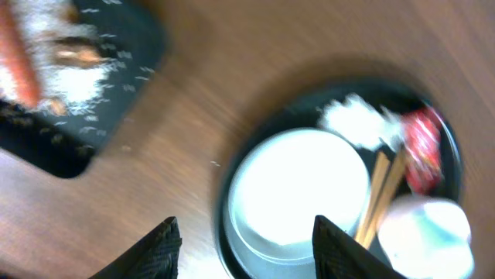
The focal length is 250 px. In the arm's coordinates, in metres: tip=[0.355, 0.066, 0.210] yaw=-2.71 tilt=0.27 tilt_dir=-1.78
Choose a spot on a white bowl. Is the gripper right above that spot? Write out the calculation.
White bowl: pixel (302, 179)
Spot straight below the gripper: (218, 125)
Gap right in the picture ≈ 0.110 m
Gap up in the picture ≈ -0.075 m
Picture right, in the arm's axes = (cos(yaw), sin(yaw)) = (cos(-2.71), sin(-2.71)) = (-0.908, -0.418)
Picture up, in the arm's axes = (-sin(yaw), cos(yaw)) = (0.418, -0.908)
Move = gap right × picture right + gap up × picture up = 0.110 × (-0.908, -0.418) + (-0.075) × (0.418, -0.908) = (-0.131, 0.022) m
Goal = tip + move = (0.355, 0.066) + (-0.131, 0.022) = (0.224, 0.088) m
Length of the move = √((-0.131)² + 0.022²) = 0.133 m
Lined up (within 0.02 m)? 0.133 ≥ 0.02, so no
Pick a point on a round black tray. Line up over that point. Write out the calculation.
Round black tray: pixel (385, 93)
Spot straight below the gripper: (218, 125)
Gap right in the picture ≈ 0.213 m
Gap up in the picture ≈ 0.039 m
Picture right, in the arm's axes = (cos(yaw), sin(yaw)) = (cos(-2.71), sin(-2.71)) = (-0.908, -0.418)
Picture up, in the arm's axes = (-sin(yaw), cos(yaw)) = (0.418, -0.908)
Move = gap right × picture right + gap up × picture up = 0.213 × (-0.908, -0.418) + 0.039 × (0.418, -0.908) = (-0.177, -0.124) m
Goal = tip + move = (0.355, 0.066) + (-0.177, -0.124) = (0.178, -0.058) m
Length of the move = √((-0.177)² + (-0.124)²) = 0.216 m
Lined up already (within 0.02 m)? 0.216 ≥ 0.02, so no
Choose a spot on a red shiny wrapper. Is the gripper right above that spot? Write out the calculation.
Red shiny wrapper: pixel (421, 122)
Spot straight below the gripper: (218, 125)
Gap right in the picture ≈ 0.256 m
Gap up in the picture ≈ 0.004 m
Picture right, in the arm's axes = (cos(yaw), sin(yaw)) = (cos(-2.71), sin(-2.71)) = (-0.908, -0.418)
Picture up, in the arm's axes = (-sin(yaw), cos(yaw)) = (0.418, -0.908)
Move = gap right × picture right + gap up × picture up = 0.256 × (-0.908, -0.418) + 0.004 × (0.418, -0.908) = (-0.231, -0.111) m
Goal = tip + move = (0.355, 0.066) + (-0.231, -0.111) = (0.124, -0.045) m
Length of the move = √((-0.231)² + (-0.111)²) = 0.256 m
Lined up (within 0.02 m)? 0.256 ≥ 0.02, so no
